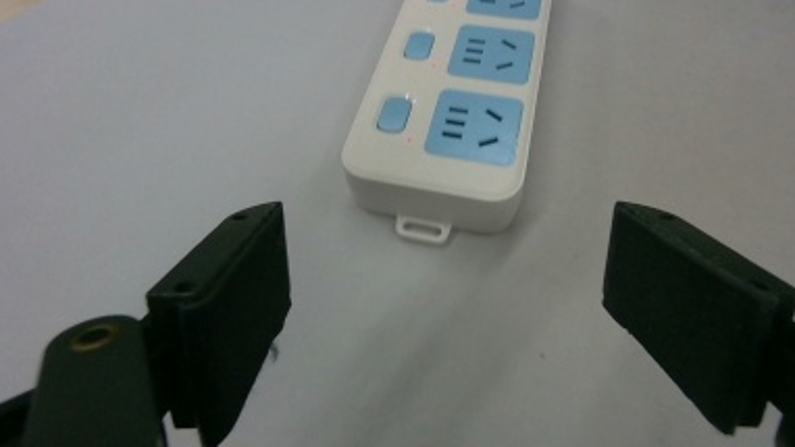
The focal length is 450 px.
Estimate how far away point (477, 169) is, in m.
0.17
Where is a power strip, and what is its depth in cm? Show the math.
Location: (436, 152)
Edge pixels: (373, 77), (536, 102)
Span in pixels = √((536 − 373)² + (102 − 77)²) = 165 px
Physical span ≈ 7.0 cm
Depth = focal length × physical span / span in pixels = 450 × 7.0 / 165 = 19.1 cm
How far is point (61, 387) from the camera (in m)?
0.06
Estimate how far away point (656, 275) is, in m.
0.08
